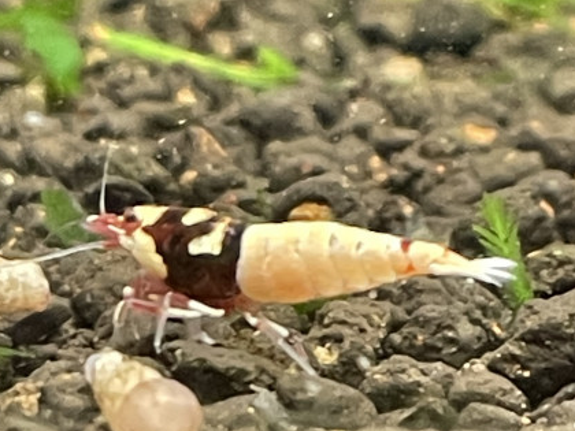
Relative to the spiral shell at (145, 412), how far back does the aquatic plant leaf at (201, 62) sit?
approximately 3.4cm
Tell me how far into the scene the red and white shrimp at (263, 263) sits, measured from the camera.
approximately 9.8cm
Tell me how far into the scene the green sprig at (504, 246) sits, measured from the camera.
approximately 10.6cm
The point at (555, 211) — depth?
approximately 11.1cm
